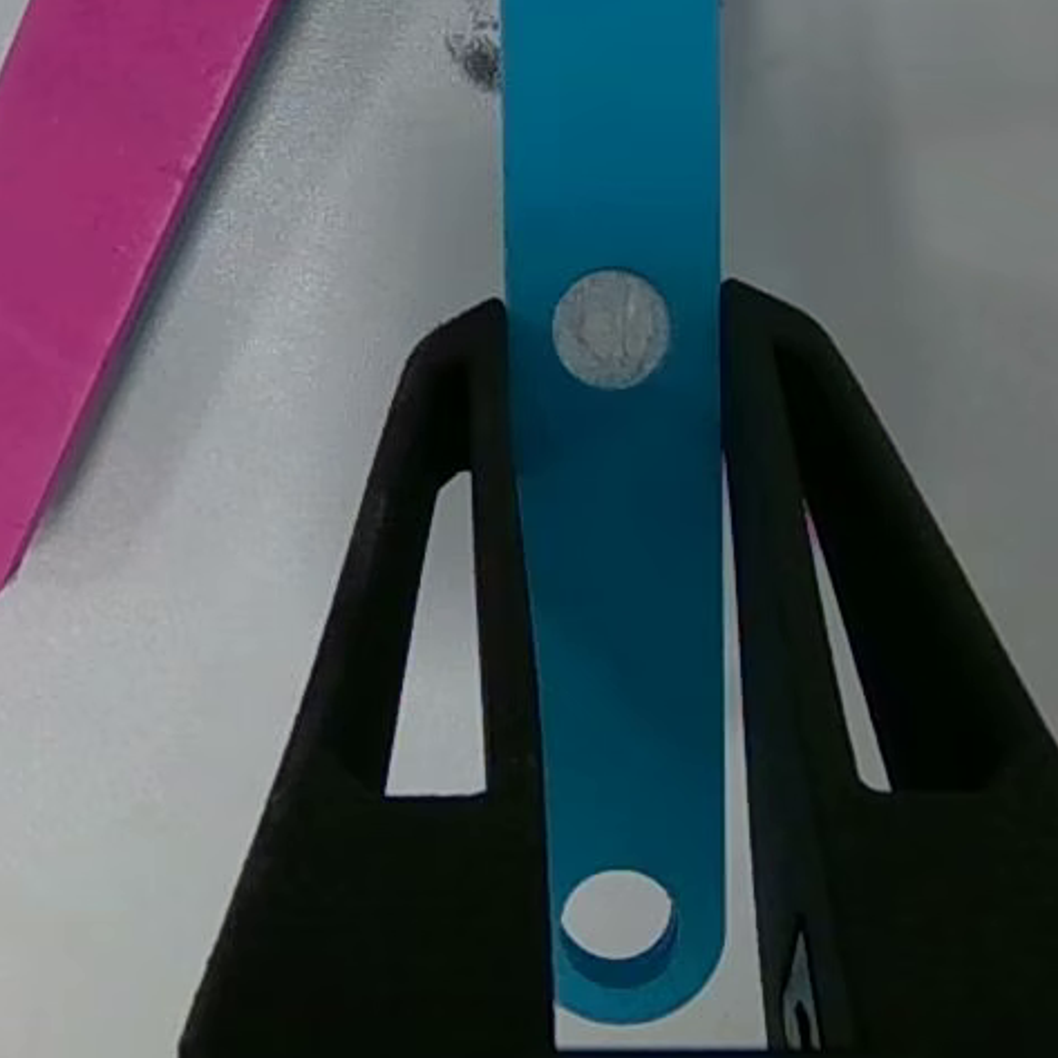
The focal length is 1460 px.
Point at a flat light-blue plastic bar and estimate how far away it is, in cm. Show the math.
Position in the image: (611, 34)
Edges: (509, 315), (719, 310)
Span in pixels = sqrt((719 - 509)^2 + (315 - 310)^2) = 210 px
True span ≈ 1.8 cm
Depth = focal length * true span / span in pixels = 1460 * 1.8 / 210 = 12.5 cm
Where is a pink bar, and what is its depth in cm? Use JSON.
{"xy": [153, 81], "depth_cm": 13.0}
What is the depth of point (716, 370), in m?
0.13
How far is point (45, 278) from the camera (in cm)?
13.7
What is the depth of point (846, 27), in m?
0.14
